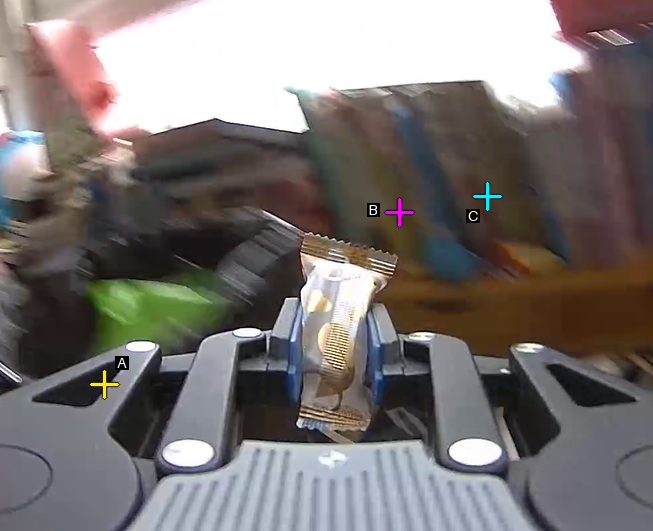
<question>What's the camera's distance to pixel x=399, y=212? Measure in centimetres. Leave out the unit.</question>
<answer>55.5</answer>
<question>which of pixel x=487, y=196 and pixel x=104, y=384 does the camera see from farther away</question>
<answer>pixel x=487, y=196</answer>
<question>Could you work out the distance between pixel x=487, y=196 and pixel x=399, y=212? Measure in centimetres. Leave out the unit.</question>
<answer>10.3</answer>
